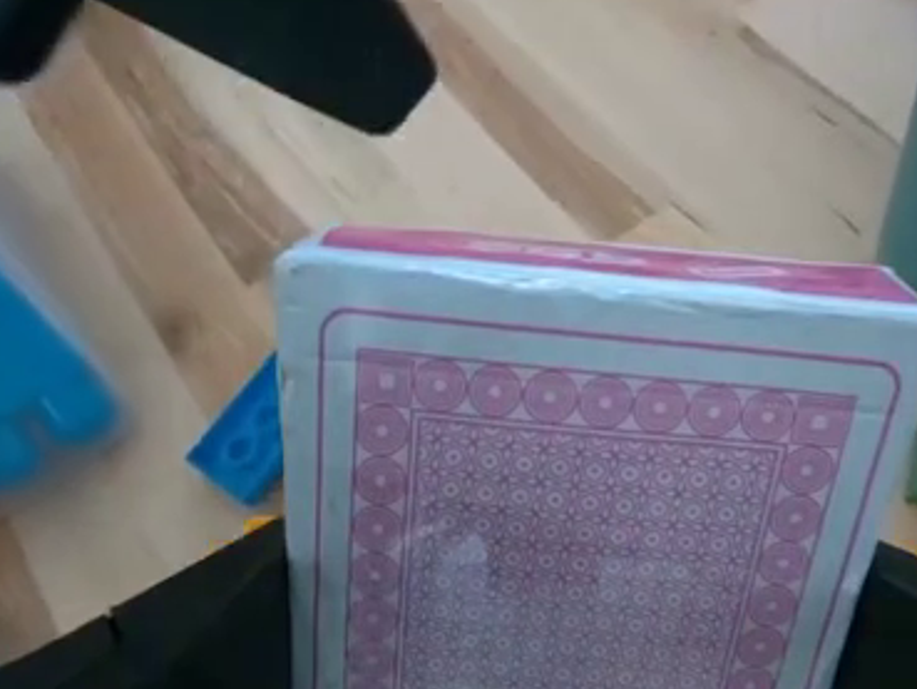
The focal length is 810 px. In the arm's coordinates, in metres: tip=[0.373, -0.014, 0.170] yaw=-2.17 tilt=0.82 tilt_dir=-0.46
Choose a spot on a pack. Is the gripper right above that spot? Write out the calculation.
Pack: at (595, 560)
Going straight down, the gripper lands at: (560, 551)
Offset right in the picture ≈ 0.005 m
Offset up in the picture ≈ -0.007 m
Picture right, in the arm's axes = (cos(yaw), sin(yaw)) = (cos(-2.17), sin(-2.17)) = (-0.564, -0.826)
Picture up, in the arm's axes = (-sin(yaw), cos(yaw)) = (0.826, -0.564)
Move = offset right · picture right + offset up · picture up = 0.005 · (-0.564, -0.826) + (-0.007) · (0.826, -0.564) = (-0.009, 0.000) m
Goal = tip + move = (0.373, -0.014) + (-0.009, 0.000) = (0.364, -0.014) m
Distance to move = √((-0.009)² + 0.000²) = 0.009 m
Lined up (within 0.02 m)? 0.009 < 0.02, so yes
